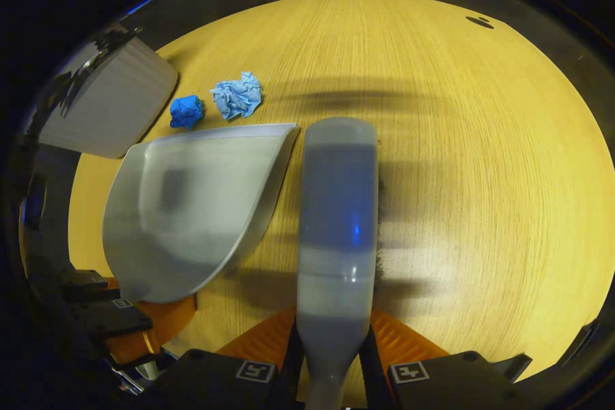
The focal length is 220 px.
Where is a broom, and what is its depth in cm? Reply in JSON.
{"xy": [337, 226], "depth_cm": 9.6}
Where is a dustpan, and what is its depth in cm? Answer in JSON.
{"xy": [191, 205], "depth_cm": 16.1}
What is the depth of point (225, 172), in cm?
15.8
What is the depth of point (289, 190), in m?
0.156
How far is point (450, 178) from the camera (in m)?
0.138
